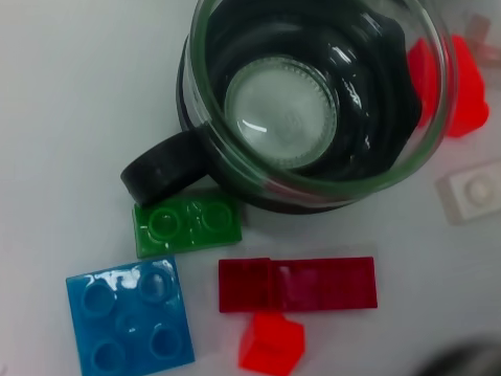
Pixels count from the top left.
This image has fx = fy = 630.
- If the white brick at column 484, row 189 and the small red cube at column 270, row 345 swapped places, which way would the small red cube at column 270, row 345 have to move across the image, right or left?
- right
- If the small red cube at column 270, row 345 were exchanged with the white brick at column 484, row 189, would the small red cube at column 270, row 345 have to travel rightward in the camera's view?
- yes
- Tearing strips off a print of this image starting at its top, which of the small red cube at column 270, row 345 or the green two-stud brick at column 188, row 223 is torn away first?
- the green two-stud brick
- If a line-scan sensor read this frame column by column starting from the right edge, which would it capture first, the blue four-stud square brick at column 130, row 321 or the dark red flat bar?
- the dark red flat bar
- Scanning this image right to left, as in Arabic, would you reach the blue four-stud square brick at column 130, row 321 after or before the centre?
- after
